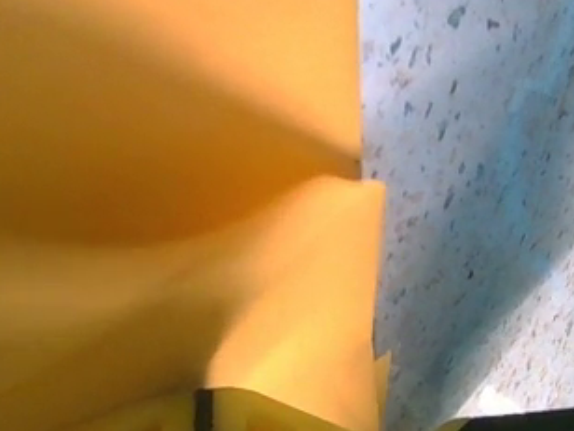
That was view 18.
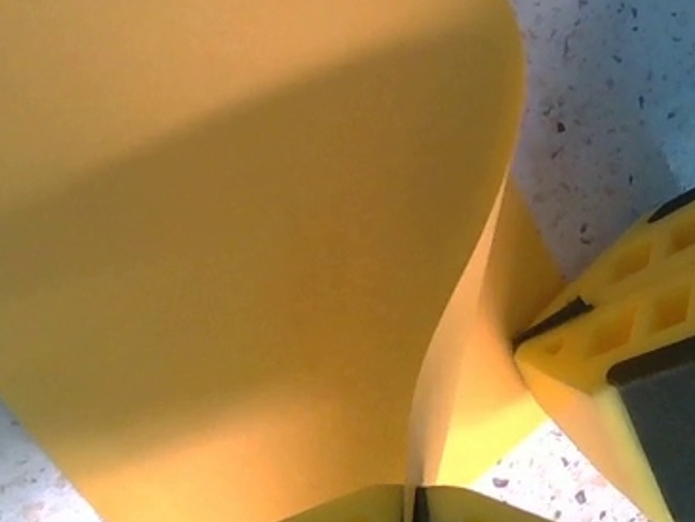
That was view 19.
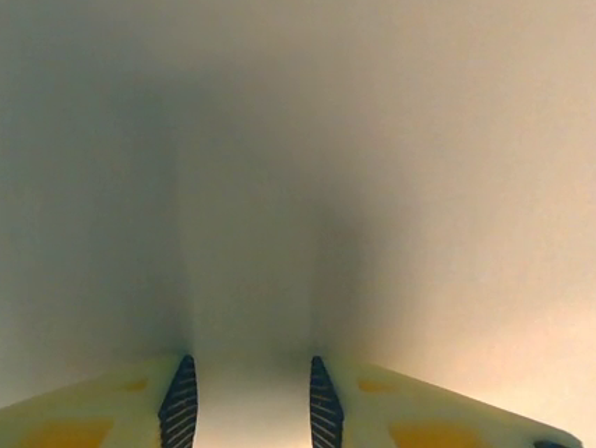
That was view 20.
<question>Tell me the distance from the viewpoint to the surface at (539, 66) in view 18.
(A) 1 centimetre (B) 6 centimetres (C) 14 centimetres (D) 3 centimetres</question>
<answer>(C) 14 centimetres</answer>
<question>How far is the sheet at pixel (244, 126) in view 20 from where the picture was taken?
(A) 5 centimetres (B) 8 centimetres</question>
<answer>(B) 8 centimetres</answer>
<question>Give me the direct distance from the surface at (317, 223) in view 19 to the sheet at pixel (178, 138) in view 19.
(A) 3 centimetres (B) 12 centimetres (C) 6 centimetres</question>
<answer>(A) 3 centimetres</answer>
